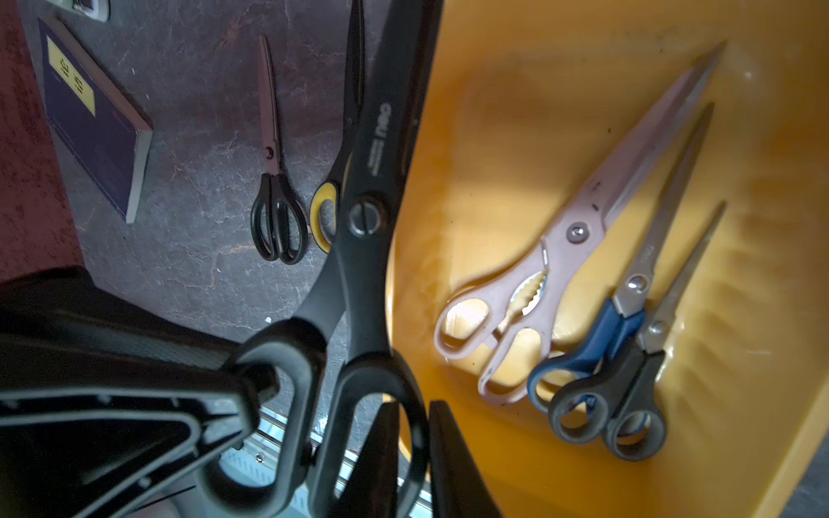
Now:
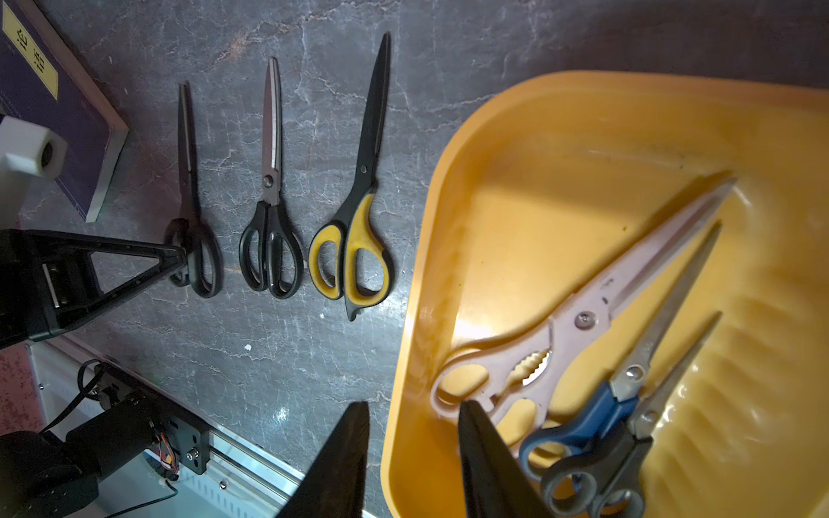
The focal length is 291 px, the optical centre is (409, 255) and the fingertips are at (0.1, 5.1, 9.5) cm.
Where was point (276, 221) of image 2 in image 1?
[279, 190]
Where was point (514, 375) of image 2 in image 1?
[514, 307]
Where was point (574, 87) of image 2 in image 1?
out of view
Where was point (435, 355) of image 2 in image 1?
[435, 298]
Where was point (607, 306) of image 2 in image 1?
[598, 213]
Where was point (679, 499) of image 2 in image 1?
[704, 417]
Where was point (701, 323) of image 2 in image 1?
[705, 219]
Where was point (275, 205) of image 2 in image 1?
[277, 175]
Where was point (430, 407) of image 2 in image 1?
[435, 351]
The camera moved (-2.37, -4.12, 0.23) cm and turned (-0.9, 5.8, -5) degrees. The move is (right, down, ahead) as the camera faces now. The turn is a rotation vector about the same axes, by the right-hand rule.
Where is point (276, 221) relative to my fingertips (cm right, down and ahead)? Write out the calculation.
Match in image 1: (279, 190)
Lens distortion: small
Corrected for the turn = (279, 190) rotated by (0.9, -5.8, 5) degrees = (248, 169)
Shift in y = 169 - 221 = -52 px
Pixels from centre = 169 - 255 = -86 px
Depth = (focal length * move down - pixels from centre * move ahead) / shift = (291 * (-4.12) - (-86) * 0.23) / (-52) = (-1198.92 - (-19.78)) / (-52) = -1179.14 / (-52) = 22.7 cm
Right of the camera: about -10.4 cm
Down from the camera: about -2.5 cm
Offset = (right, down, depth) - fingertips = (-10.4, -2.5, 22.7) - (0.1, 5.1, 9.5) = (-10.5, -7.6, 13.2) cm
Is that point where the fingertips would close? no
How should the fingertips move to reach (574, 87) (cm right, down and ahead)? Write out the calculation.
Match in image 1: out of view, so can't triangulate
Depth: about 10.1 cm
Right of the camera: about 5.7 cm
Down from the camera: about -5.4 cm
Offset = (right, down, depth) - fingertips = (5.7, -5.4, 10.1) - (0.1, 5.1, 9.5) = (5.6, -10.5, 0.6) cm
Is that point where the fingertips would close? no
